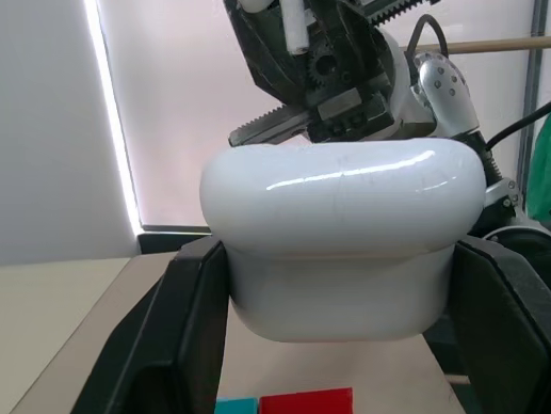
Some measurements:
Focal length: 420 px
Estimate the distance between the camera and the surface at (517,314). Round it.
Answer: Somewhere near 6 centimeters.
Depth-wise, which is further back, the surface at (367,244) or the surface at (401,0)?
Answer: The surface at (401,0) is deeper.
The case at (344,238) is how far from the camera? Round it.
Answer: 8 centimeters or so.
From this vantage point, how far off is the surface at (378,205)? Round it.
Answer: 7 centimeters.
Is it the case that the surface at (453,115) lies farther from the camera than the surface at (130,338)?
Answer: Yes.
